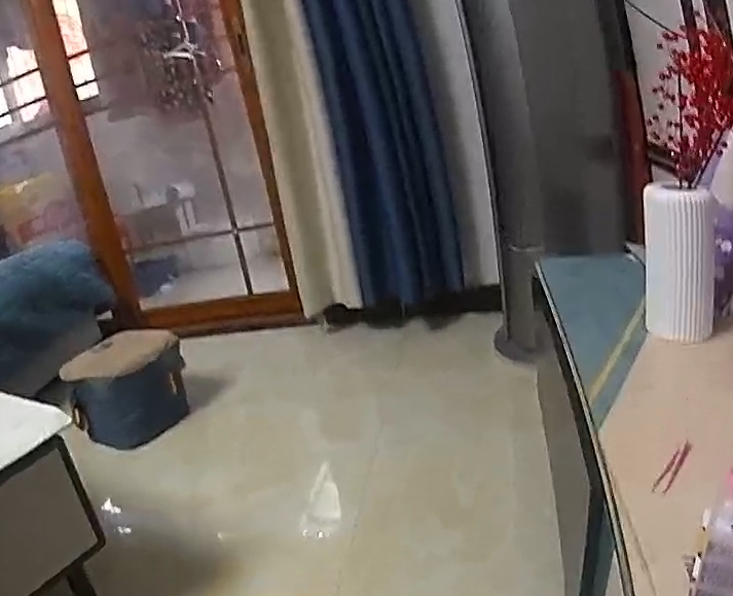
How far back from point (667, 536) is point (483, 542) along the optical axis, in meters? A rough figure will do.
0.6
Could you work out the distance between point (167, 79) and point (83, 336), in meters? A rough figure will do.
1.0
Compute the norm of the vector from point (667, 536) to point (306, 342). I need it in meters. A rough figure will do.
1.7
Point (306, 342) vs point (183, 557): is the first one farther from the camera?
Yep
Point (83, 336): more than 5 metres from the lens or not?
Nope
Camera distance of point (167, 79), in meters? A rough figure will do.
2.3
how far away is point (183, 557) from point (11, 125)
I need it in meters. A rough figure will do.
2.1
